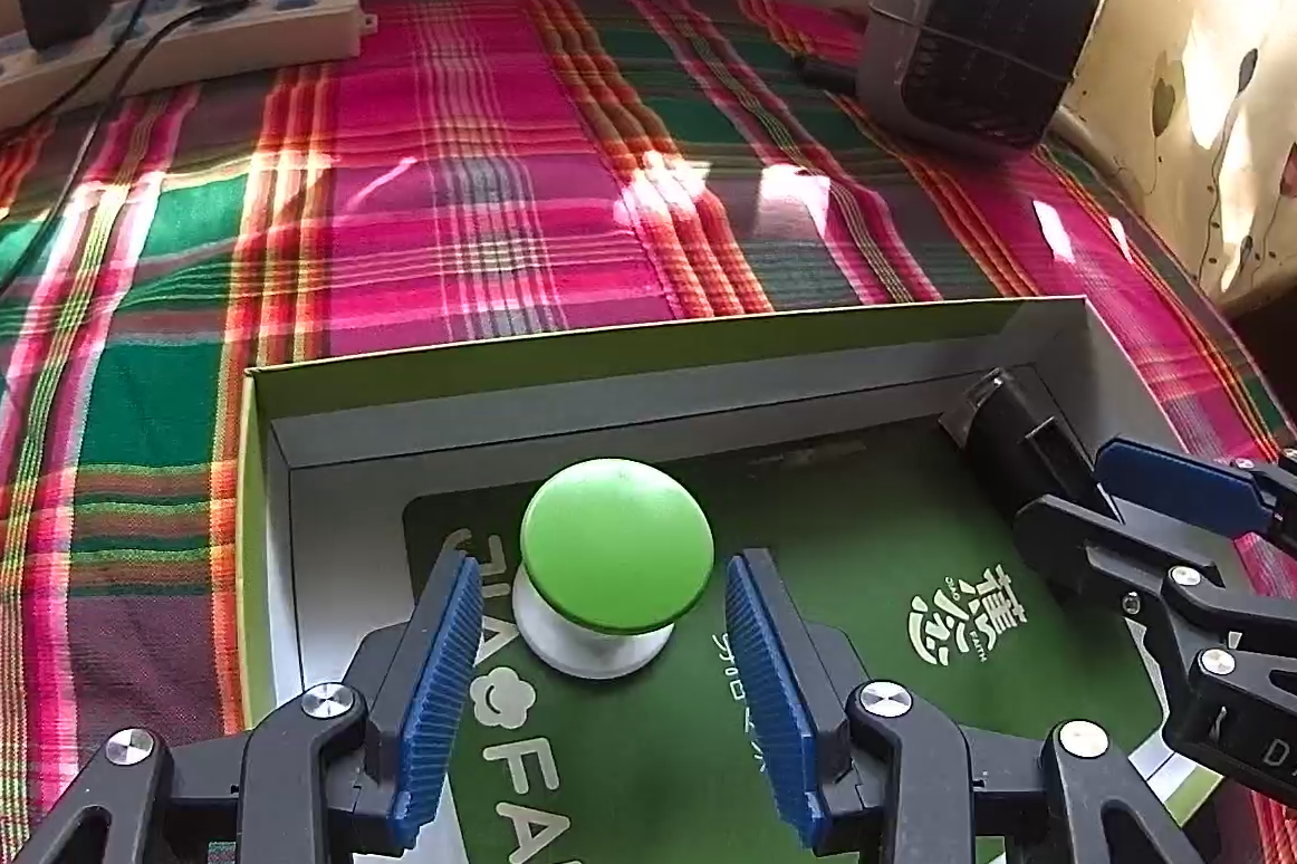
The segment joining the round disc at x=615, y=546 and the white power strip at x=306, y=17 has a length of 10.5 inches.
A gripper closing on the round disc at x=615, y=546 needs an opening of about 1.3 inches.
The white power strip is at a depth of 9.9 inches.
